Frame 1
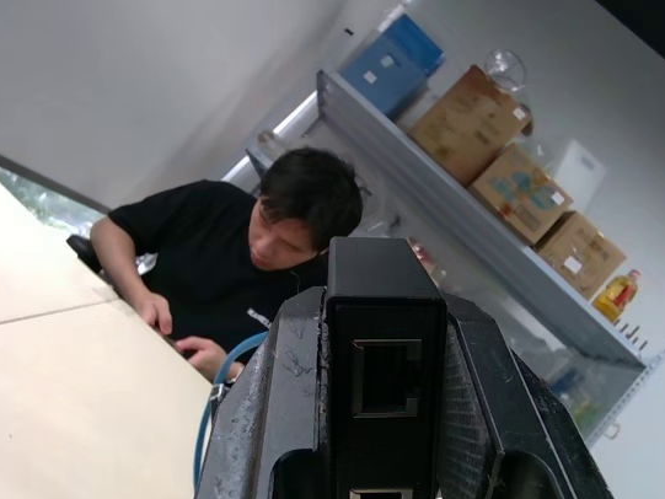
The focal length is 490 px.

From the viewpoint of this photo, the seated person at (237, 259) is 101 cm away.
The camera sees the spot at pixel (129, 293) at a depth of 90 cm.
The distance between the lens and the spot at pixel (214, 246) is 102 cm.
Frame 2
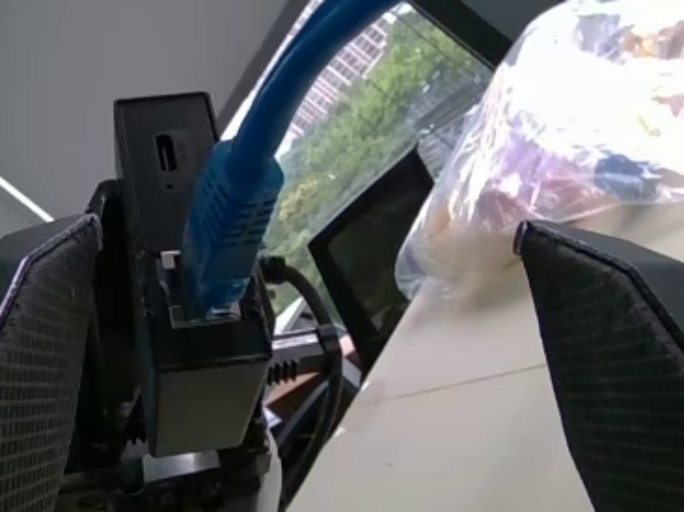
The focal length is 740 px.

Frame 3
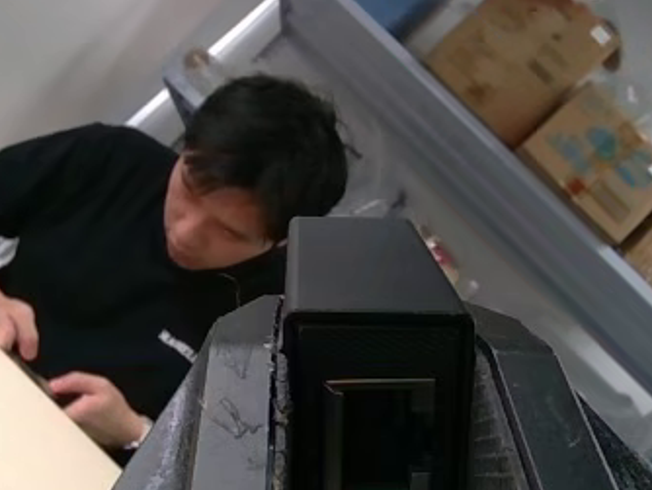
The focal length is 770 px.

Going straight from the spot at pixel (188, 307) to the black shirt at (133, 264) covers 9 cm.
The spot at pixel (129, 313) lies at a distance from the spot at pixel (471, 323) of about 95 cm.
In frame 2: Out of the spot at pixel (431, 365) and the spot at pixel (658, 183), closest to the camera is the spot at pixel (658, 183).
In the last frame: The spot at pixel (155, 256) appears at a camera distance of 100 cm.
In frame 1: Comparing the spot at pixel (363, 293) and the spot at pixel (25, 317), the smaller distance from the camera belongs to the spot at pixel (363, 293).
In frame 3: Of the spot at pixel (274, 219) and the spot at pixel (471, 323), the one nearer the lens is the spot at pixel (471, 323).
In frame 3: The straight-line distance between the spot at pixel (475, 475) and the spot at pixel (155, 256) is 95 cm.
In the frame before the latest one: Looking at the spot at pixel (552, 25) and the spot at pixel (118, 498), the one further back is the spot at pixel (552, 25).
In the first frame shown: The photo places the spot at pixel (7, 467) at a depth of 28 cm.
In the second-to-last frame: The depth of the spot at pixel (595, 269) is 9 cm.
